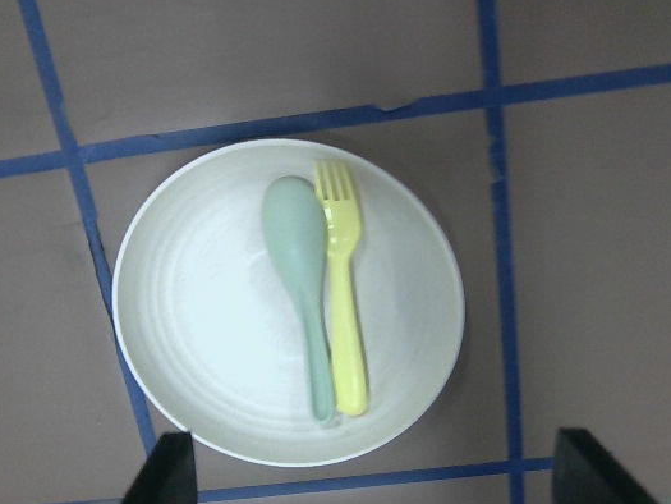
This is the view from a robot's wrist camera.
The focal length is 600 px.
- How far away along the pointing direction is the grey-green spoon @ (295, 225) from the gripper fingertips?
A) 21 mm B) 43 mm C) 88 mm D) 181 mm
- D)
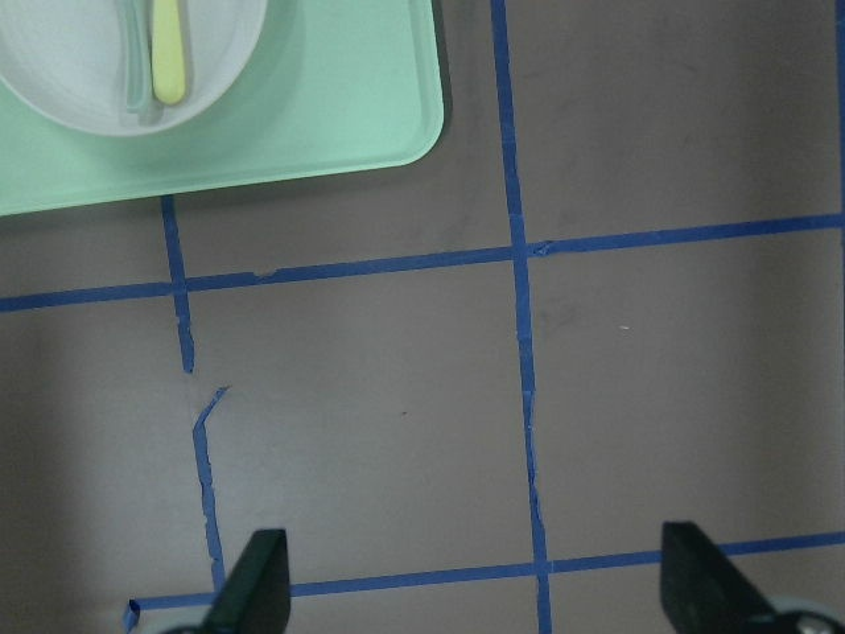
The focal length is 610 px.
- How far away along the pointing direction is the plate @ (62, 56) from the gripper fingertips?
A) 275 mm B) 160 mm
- A)
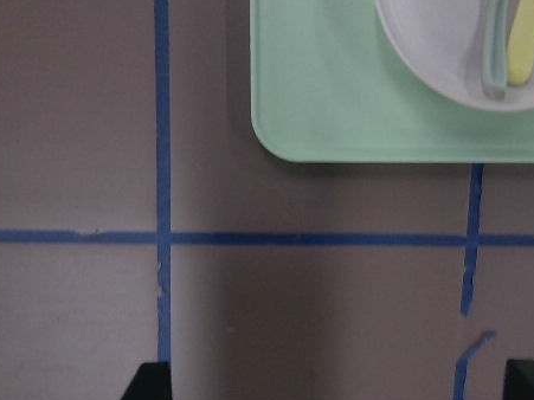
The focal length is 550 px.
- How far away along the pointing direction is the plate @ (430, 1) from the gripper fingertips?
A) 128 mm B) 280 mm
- B)
